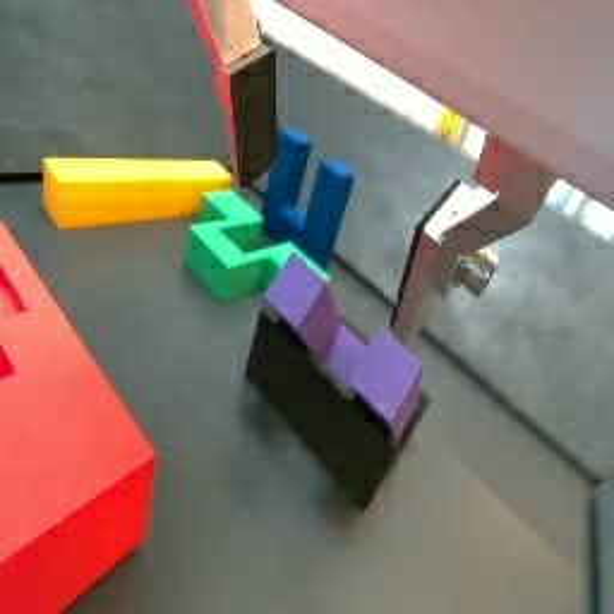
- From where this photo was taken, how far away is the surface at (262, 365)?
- 11.2 inches
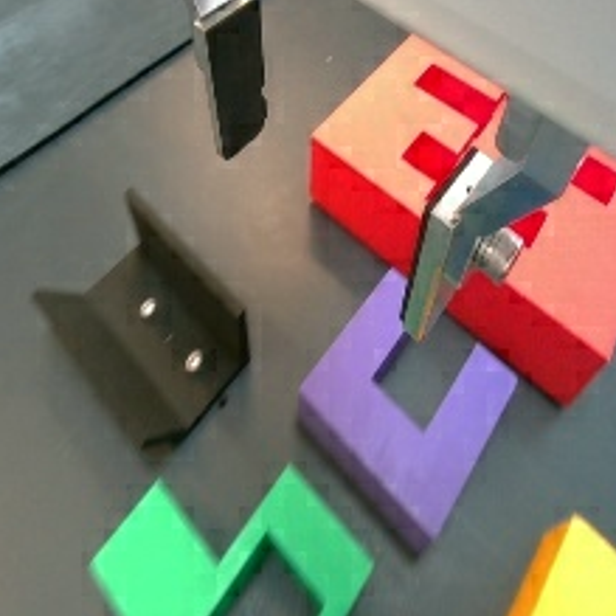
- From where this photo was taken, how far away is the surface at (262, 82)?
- 6.8 inches
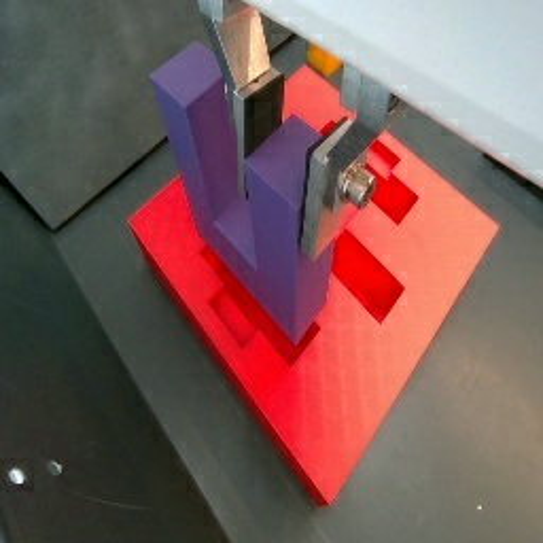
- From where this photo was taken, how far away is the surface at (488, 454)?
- 10.4 inches
